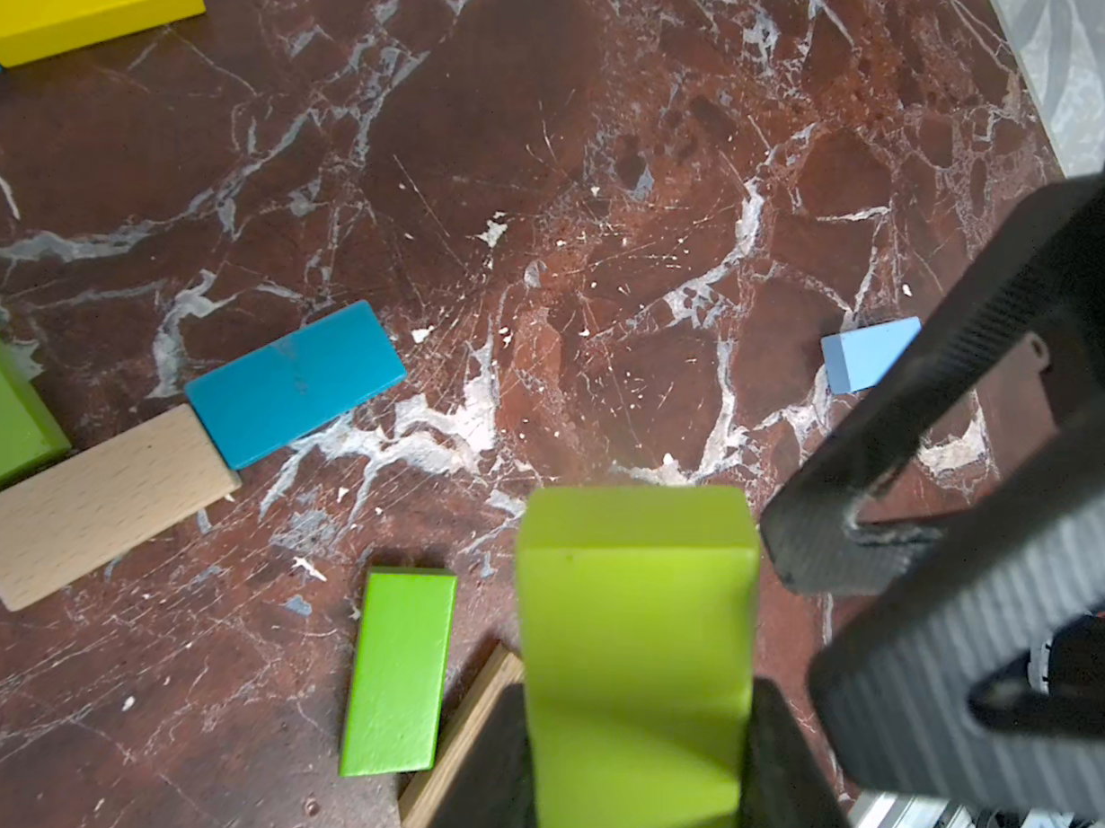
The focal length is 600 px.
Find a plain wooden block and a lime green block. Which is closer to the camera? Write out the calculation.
Plain wooden block: pixel (43, 532), depth ≈ 17.0 cm
Lime green block: pixel (636, 566), depth ≈ 7.3 cm
Depths: 7.3 < 17.0
Closer: lime green block
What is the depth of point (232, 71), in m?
0.21
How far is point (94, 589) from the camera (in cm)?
18.4
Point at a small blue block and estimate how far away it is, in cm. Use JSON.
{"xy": [282, 390], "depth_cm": 19.9}
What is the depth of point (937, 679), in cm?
6.3
